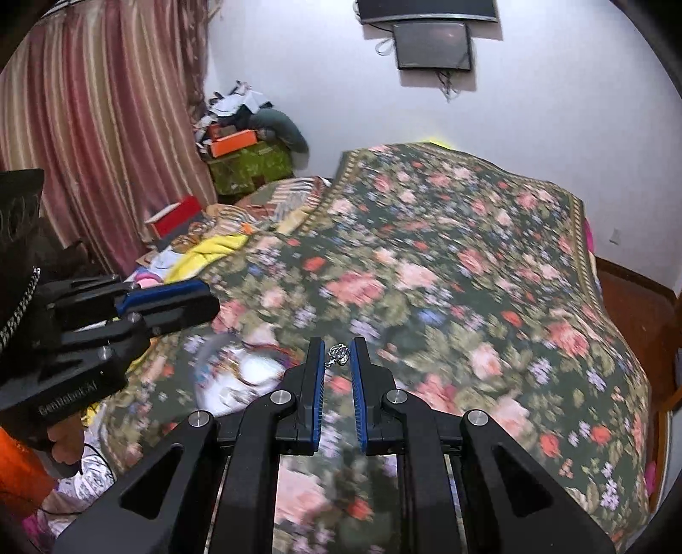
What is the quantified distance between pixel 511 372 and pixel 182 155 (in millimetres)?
2016

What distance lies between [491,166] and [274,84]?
156.3 centimetres

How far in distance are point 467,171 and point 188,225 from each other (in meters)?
1.151

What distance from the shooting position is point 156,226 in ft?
3.284

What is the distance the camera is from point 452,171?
2.165ft

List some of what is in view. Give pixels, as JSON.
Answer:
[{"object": "silver charm", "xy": [340, 353]}]

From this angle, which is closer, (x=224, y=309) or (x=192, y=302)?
(x=192, y=302)

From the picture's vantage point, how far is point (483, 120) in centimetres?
101.1

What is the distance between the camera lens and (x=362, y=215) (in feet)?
1.947

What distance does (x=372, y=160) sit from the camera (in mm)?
676

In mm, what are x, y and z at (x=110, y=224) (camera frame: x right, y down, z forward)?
(-1391, -359, 1186)

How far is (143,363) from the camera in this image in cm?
32.4

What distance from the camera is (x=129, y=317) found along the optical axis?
96 mm

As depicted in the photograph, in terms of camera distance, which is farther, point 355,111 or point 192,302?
point 355,111

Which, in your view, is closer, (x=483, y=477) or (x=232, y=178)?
(x=483, y=477)

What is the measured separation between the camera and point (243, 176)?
4.886ft

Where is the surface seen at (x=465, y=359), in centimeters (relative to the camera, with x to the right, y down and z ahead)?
(12.6, 7.2, 21.8)

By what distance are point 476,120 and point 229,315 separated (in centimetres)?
144.2
